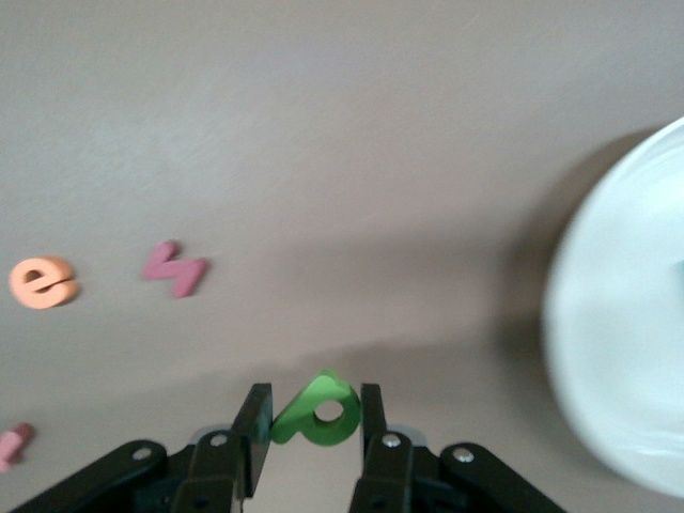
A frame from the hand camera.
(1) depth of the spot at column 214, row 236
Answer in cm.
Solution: 20.8 cm.
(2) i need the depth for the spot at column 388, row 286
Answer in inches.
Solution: 8.4 in.
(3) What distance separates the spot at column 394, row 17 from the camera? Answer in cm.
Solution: 19.6 cm.
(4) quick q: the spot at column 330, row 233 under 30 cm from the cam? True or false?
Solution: True.
